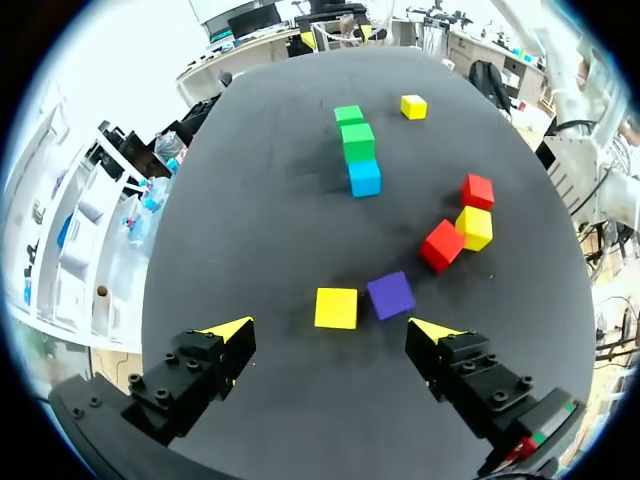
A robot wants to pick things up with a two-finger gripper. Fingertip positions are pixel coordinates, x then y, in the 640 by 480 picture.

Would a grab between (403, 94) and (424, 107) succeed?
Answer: No

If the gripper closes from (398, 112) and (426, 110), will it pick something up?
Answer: Yes

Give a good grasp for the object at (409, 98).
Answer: [[398, 111], [426, 111]]

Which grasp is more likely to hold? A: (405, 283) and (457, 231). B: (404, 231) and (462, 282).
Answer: B

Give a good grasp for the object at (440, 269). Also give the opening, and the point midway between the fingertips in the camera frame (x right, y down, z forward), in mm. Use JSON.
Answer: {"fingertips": [[418, 234], [458, 267]], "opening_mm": 51, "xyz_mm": [103, 6, 179]}

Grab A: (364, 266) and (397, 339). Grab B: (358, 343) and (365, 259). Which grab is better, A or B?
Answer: A

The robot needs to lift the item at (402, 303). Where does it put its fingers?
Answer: [[370, 261], [407, 339]]

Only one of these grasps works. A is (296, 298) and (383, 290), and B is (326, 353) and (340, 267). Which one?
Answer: B

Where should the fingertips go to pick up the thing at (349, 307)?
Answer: [[340, 342], [342, 280]]

